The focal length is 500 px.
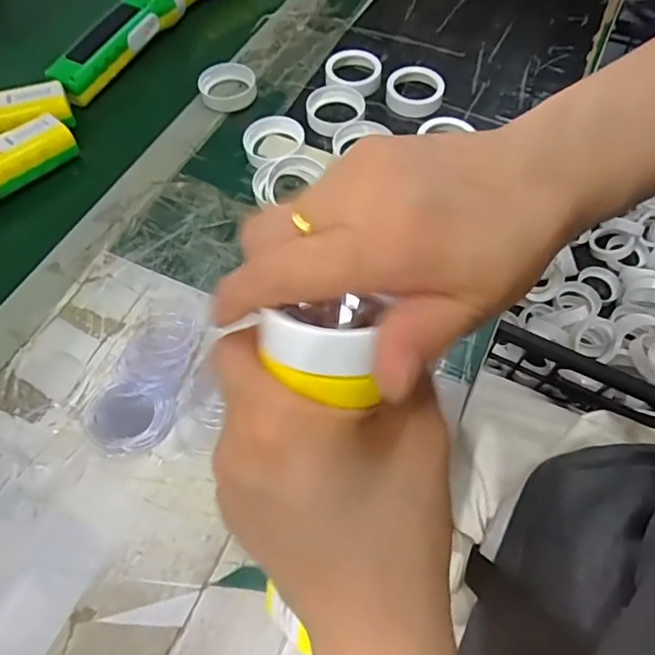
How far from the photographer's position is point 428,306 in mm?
158

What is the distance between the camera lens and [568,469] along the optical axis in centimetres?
36.6

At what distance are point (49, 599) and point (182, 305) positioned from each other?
20.1cm

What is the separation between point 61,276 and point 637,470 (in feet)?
1.44

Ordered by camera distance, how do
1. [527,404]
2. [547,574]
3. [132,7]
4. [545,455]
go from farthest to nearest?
[132,7] > [527,404] > [545,455] > [547,574]

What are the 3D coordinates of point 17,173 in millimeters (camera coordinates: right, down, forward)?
(-261, -129, 425)

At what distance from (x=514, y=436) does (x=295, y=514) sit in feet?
1.08

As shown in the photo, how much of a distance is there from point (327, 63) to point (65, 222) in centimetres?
29.2

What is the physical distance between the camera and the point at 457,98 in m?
0.47

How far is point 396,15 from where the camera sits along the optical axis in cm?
54.6

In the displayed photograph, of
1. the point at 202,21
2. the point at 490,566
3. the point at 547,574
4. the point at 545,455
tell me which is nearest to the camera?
the point at 547,574

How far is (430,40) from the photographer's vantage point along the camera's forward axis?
520 mm

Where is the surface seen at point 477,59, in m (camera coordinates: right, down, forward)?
(0.149, -0.267, 0.503)

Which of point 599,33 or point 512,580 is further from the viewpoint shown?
point 599,33

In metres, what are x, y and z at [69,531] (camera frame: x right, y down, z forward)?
(-0.156, 0.123, 0.305)

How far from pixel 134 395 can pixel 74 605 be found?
121 mm

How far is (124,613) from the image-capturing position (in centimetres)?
28.4

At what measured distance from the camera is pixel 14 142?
1.401 ft

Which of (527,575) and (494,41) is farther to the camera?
(494,41)

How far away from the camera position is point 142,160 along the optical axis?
44.6 cm

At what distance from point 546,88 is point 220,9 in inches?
15.23

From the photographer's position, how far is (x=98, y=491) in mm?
317

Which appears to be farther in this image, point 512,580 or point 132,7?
point 132,7
